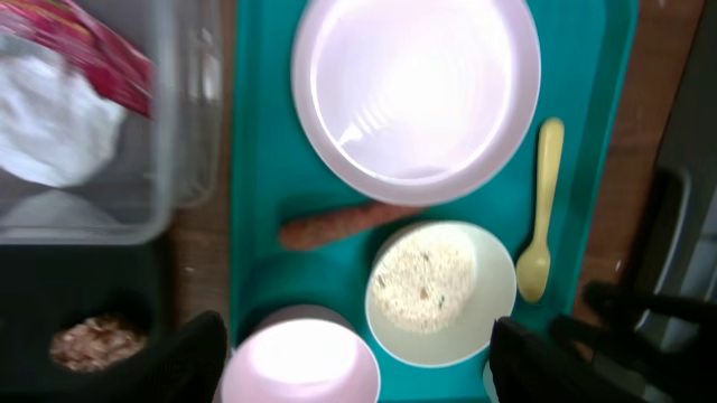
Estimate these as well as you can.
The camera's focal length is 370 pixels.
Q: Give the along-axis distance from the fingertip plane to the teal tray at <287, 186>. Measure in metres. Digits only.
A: 0.194
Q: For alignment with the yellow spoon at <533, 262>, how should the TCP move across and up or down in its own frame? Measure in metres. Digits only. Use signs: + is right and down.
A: (0.155, 0.117)
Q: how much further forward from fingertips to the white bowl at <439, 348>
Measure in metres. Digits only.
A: 0.157
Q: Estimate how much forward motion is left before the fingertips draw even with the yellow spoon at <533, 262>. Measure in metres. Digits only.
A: 0.195
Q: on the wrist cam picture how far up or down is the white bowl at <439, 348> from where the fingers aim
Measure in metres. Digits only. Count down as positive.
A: 0.181
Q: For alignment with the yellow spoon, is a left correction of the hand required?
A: no
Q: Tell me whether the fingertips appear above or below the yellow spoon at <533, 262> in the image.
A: below
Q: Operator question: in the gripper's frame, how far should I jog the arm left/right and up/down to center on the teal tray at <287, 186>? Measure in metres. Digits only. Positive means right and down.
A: (-0.057, 0.043)
